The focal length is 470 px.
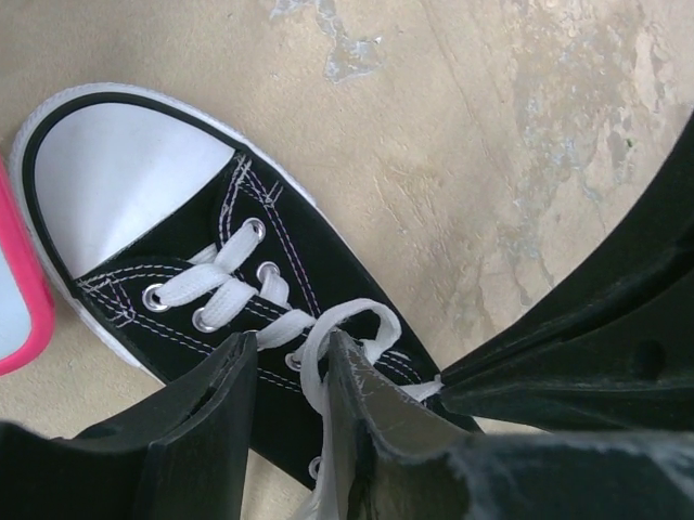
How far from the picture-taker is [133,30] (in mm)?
187

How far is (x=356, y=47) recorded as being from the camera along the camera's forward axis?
0.737 feet

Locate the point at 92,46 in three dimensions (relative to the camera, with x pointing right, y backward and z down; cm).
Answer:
(-10.2, -18.0, -8.6)

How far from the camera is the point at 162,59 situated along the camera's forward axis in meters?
0.190

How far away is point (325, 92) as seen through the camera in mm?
216

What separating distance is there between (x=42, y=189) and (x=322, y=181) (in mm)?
112

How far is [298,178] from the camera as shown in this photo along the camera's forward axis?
20.7 cm

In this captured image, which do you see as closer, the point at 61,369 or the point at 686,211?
the point at 686,211

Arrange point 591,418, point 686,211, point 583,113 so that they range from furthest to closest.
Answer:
point 583,113 > point 591,418 > point 686,211

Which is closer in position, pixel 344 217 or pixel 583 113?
pixel 344 217

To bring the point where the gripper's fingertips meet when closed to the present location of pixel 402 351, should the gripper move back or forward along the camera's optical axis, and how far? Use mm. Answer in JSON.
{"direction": "forward", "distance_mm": 19}

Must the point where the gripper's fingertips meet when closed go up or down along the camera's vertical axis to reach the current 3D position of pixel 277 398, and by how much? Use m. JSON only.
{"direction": "down", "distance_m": 0.022}

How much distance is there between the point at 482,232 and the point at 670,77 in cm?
18.3

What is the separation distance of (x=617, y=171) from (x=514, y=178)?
0.247 feet

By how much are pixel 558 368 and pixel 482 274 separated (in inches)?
4.79

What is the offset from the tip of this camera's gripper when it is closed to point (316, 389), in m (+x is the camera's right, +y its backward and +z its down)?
(0.007, -0.005, 0.016)

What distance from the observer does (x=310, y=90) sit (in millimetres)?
213

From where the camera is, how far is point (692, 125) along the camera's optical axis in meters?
0.094

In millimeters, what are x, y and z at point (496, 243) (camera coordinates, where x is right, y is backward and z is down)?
(76, -243, -9)

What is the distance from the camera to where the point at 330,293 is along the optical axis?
18.0 centimetres

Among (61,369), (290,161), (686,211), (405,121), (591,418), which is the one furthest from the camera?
(405,121)

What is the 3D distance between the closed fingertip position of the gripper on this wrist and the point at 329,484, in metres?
0.051

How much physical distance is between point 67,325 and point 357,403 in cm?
13.2

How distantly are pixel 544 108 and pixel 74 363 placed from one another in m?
0.263

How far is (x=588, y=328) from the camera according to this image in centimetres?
11.7

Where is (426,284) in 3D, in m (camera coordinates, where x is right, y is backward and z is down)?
(0.038, -0.225, 0.012)

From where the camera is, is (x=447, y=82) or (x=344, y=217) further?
(x=447, y=82)
